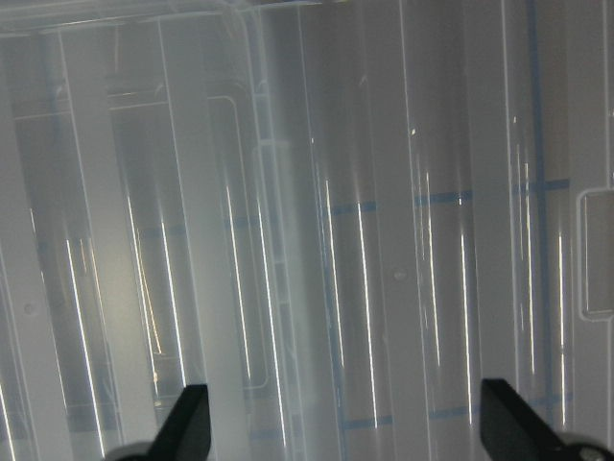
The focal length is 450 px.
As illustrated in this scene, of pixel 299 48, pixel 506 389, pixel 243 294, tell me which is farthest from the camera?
pixel 243 294

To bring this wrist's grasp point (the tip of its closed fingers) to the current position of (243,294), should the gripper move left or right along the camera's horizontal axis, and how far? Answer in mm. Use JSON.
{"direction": "left", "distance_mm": 81}

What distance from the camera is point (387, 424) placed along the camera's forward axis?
49.6 centimetres

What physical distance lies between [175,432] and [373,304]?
1.236ft

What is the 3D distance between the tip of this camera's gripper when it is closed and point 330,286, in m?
0.312

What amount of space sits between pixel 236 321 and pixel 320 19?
0.316 m

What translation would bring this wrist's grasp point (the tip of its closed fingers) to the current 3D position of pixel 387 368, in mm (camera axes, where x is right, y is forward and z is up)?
(73, 327, -93)

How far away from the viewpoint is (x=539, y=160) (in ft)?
1.512

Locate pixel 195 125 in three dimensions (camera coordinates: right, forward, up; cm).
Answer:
(-11.3, 44.2, 10.4)

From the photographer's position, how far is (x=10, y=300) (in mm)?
462

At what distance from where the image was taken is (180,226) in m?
0.455

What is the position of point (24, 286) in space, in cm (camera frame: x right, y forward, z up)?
(-29.4, 46.0, -5.8)

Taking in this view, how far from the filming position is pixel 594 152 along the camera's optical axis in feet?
1.513

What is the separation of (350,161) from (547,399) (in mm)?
344

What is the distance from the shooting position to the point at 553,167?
1.516ft

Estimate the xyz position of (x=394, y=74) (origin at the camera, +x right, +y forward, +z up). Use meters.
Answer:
(0.086, 0.445, 0.156)

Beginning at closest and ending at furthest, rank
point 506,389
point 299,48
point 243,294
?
1. point 506,389
2. point 299,48
3. point 243,294

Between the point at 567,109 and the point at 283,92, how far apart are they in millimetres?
290

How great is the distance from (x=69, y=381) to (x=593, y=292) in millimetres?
571

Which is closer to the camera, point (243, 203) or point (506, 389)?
point (506, 389)

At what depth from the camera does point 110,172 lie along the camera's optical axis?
440 mm

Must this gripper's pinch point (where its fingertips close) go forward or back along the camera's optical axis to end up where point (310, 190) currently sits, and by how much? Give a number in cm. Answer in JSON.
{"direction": "forward", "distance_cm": 29.8}

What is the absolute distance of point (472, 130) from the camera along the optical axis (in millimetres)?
455

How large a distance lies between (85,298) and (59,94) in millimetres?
206

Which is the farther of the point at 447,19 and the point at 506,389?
the point at 447,19

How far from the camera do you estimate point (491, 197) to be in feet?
1.525

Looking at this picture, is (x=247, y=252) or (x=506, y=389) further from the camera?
(x=247, y=252)
